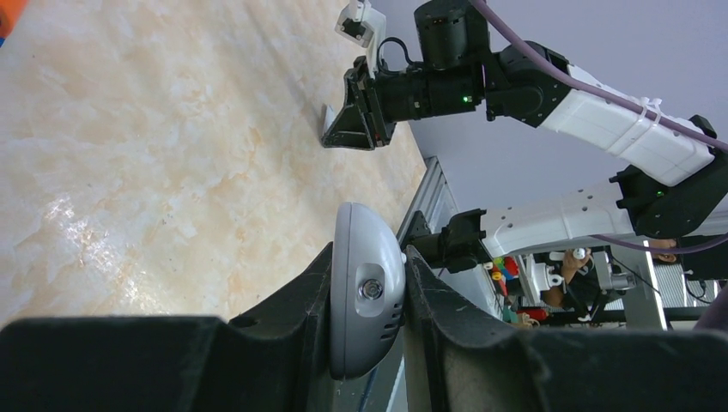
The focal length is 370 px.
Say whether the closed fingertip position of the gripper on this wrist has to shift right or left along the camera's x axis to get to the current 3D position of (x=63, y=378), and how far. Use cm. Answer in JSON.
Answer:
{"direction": "left", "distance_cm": 2.5}

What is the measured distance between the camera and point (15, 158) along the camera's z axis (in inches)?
9.04

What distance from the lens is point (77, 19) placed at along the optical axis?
10.81 inches

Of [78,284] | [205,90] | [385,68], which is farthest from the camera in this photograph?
[385,68]

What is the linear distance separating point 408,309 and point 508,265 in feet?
3.748

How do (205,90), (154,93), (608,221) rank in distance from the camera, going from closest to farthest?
(154,93) < (205,90) < (608,221)

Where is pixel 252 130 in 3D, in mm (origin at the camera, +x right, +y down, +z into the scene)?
(-129, -84, 407)

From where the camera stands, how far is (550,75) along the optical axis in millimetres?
359

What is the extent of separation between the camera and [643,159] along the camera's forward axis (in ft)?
1.336

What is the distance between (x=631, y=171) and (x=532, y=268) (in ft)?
3.807

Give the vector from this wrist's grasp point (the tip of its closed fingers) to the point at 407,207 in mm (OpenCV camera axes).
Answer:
(72, -17, 570)

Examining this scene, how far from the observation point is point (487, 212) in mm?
597

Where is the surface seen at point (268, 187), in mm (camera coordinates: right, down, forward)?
(-113, -21, 412)

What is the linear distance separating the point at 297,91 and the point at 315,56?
8.5 centimetres

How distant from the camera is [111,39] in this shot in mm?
293

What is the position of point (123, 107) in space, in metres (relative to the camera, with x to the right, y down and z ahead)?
(-0.196, -0.078, 0.292)

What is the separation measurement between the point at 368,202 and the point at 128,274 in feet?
1.219

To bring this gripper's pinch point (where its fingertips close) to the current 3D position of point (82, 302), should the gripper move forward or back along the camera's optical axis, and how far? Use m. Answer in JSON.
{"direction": "forward", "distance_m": 0.097}

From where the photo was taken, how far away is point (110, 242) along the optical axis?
0.266 metres

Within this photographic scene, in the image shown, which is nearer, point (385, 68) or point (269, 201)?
point (269, 201)

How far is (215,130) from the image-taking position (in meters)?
0.366

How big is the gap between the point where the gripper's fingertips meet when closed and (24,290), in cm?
22.4

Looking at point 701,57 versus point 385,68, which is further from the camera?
point 701,57

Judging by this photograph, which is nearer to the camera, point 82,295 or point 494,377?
point 494,377

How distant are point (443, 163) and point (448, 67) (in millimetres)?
540

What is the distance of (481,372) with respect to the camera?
4.8 cm

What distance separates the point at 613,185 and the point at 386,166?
351 millimetres
